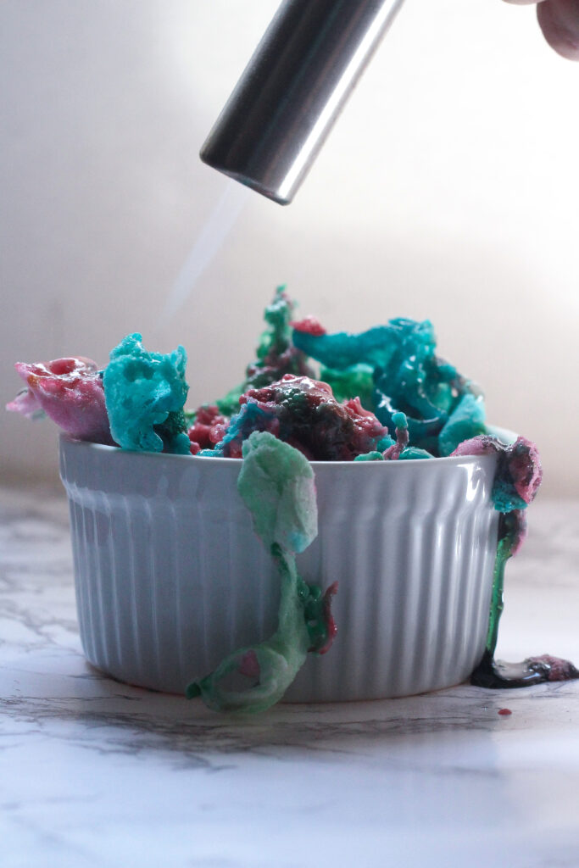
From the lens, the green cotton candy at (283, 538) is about 300 millimetres away.
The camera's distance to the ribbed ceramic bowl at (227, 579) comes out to 313 millimetres.
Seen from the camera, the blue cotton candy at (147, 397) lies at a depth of 310 millimetres.
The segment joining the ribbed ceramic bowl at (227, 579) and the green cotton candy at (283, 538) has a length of 19 millimetres.
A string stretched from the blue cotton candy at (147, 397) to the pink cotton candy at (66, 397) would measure 27 millimetres.
